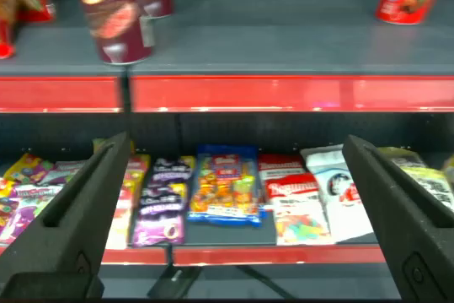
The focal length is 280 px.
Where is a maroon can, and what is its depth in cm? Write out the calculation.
Location: (120, 25)
Opposite edges: (93, 35), (149, 19)
Span in the image = √((149 − 93)² + (35 − 19)²) = 58 px
Real span ≈ 6.5 cm
Depth = focal length × real span ÷ span in the image = 280 × 6.5 ÷ 58 = 31.4 cm
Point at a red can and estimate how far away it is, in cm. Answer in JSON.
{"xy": [398, 11], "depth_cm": 41.5}
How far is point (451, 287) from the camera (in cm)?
6.8
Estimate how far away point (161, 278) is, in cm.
91.9
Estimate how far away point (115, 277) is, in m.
0.921
